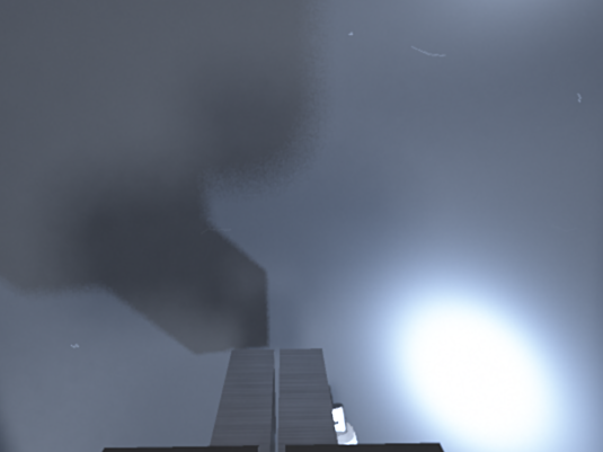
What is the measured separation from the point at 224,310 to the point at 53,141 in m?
0.05

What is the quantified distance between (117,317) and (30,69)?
0.170ft

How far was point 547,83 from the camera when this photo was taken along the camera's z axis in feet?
0.31

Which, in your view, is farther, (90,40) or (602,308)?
(602,308)

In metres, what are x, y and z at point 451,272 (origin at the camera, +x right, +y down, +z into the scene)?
(0.033, 0.010, 0.101)

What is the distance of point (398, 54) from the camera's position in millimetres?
89

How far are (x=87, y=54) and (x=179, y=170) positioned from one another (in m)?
0.03

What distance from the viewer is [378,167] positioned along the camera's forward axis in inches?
3.68

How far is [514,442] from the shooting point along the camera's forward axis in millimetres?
113

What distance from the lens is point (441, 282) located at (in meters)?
0.10

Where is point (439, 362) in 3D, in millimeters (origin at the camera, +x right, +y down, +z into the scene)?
(32, 32, 105)

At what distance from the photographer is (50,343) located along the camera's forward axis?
9.3 cm

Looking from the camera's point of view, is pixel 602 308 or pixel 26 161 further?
pixel 602 308

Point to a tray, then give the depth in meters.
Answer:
[285,209], 0.093 meters

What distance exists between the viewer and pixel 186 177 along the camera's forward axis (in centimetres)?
8.9

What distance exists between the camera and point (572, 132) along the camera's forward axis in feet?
0.32
